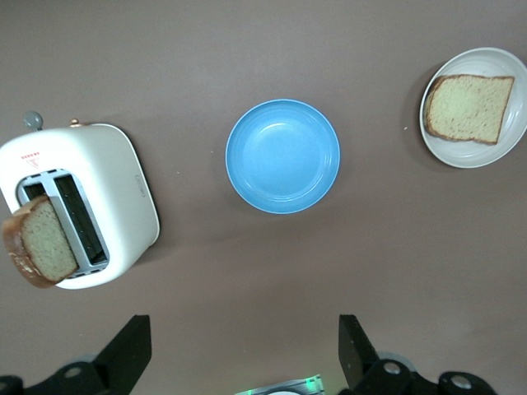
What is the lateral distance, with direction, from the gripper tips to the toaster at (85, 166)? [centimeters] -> I'd say 22.6 centimeters to the left.
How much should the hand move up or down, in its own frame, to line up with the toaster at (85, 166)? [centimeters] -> The TCP, moving up or down in the end effector's frame to center on the toaster at (85, 166), needs to go 8.5 centimeters up.
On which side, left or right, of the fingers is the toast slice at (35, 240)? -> Should be left.
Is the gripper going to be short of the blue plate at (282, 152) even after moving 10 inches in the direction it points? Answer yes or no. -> Yes.
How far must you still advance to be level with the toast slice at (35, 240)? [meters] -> Roughly 0.220 meters ahead of the tips.
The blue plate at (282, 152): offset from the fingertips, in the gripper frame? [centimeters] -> The hand-frame displacement from the fingertips to the blue plate at (282, 152) is 3.9 centimeters to the right, 11.2 centimeters up and 41.6 centimeters forward.
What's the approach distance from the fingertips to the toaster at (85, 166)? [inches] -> The toaster at (85, 166) is 10.1 inches ahead.
